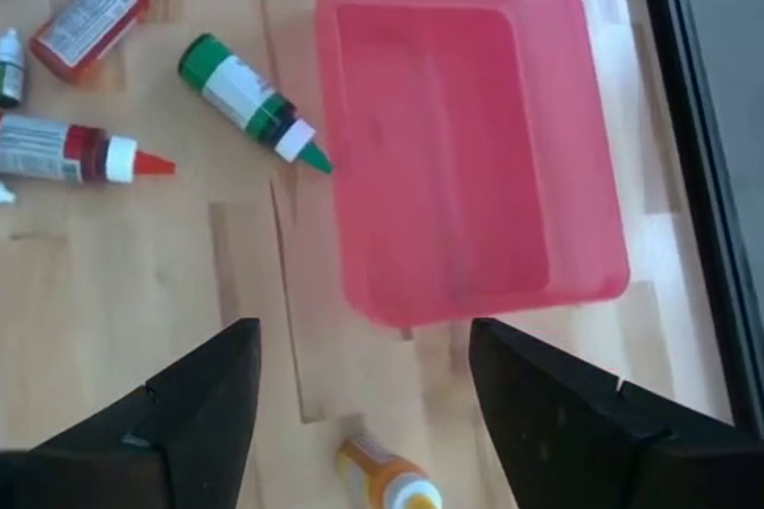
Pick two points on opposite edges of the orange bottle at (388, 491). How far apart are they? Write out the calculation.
True size ≈ 3.2 cm
Opposite edges: (372, 508), (416, 465)
Size in the image = √((416 - 372)² + (508 - 465)²) = 62 px
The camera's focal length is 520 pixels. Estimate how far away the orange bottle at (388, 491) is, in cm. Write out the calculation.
Distance = focal length · true size / size in the image = 520 · 3.2 / 62 = 26.8 cm
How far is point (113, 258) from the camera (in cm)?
32.7
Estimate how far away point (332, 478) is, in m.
0.342
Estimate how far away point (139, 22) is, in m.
0.351
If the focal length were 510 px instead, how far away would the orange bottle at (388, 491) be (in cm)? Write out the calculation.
Distance = focal length · true size / size in the image = 510 · 3.2 / 62 = 26.3 cm
